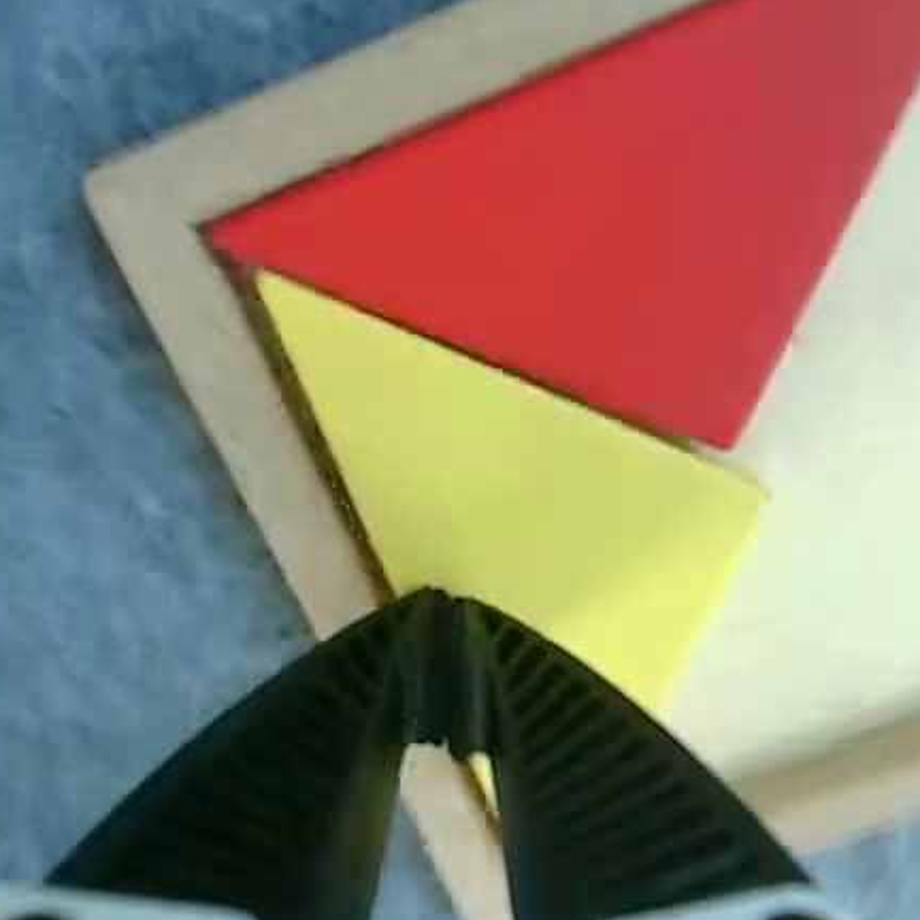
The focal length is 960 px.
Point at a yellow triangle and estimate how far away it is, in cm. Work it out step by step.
Position in the image: (507, 490)
Opposite edges: (422, 585), (518, 378)
Size in the image = √((518 − 422)² + (585 − 378)²) = 228 px
Physical size ≈ 2.9 cm
Depth = focal length × physical size / size in the image = 960 × 2.9 / 228 = 12.2 cm
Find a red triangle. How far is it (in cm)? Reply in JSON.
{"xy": [656, 203], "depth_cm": 10.7}
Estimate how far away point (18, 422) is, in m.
0.122
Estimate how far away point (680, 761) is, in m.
0.093
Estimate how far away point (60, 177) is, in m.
0.113
